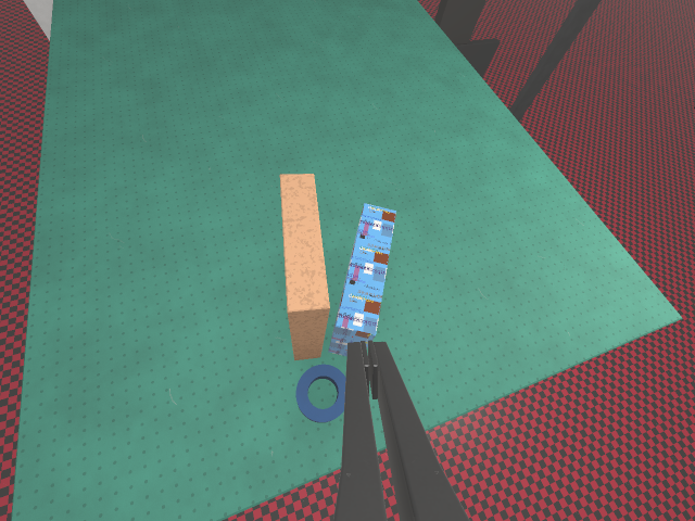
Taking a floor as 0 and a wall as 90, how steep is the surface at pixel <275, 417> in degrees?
0
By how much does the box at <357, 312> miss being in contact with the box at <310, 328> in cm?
1
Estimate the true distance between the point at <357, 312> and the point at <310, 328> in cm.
5
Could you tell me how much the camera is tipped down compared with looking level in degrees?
61
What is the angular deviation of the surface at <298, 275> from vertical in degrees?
90
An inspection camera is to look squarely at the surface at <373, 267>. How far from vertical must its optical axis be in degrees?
0
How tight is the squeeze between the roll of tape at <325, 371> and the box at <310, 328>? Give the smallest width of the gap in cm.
1
